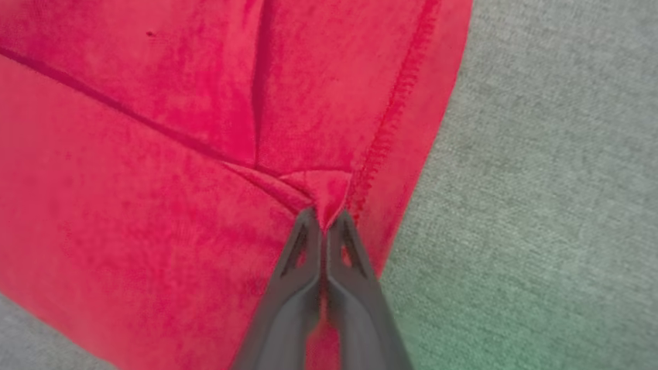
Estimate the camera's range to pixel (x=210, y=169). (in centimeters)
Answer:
Approximately 11.2 centimeters
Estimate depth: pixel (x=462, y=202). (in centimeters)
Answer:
Approximately 11.1 centimeters
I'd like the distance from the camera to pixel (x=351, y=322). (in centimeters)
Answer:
Approximately 6.9 centimeters
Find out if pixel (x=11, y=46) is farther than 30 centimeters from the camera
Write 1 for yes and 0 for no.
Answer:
0
